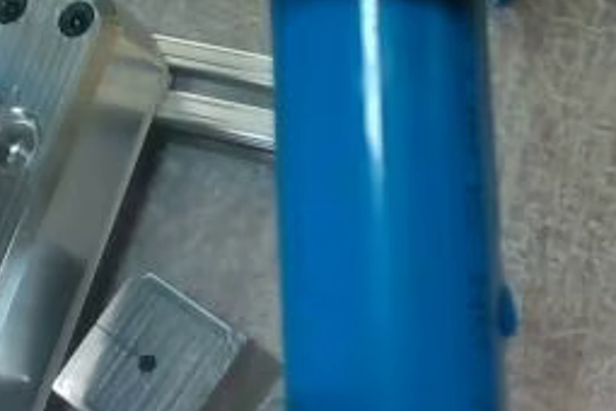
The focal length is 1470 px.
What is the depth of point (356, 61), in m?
0.101
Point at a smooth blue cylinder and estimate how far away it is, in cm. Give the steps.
Position in the image: (385, 139)
Edge pixels: (283, 308), (496, 295)
Span in pixels = sqrt((496 - 283)^2 + (308 - 295)^2) = 213 px
Real span: about 1.5 cm
Depth = focal length * real span / span in pixels = 1470 * 1.5 / 213 = 10.4 cm
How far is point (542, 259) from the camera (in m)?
0.383
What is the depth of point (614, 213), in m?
0.382
